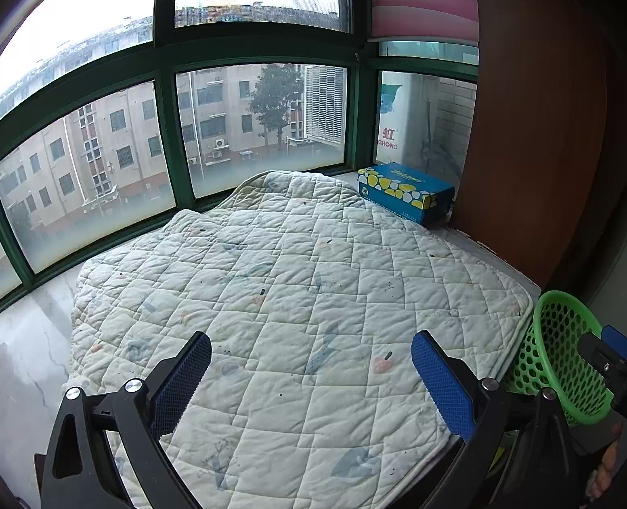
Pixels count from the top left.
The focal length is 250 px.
- quilted mat (x, y): [294, 296]
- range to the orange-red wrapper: no orange-red wrapper in this image
- the blue tissue box distance to camera: 0.541 m
- lens-to-pixel [373, 235] distance: 0.518 m
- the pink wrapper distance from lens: not in this picture
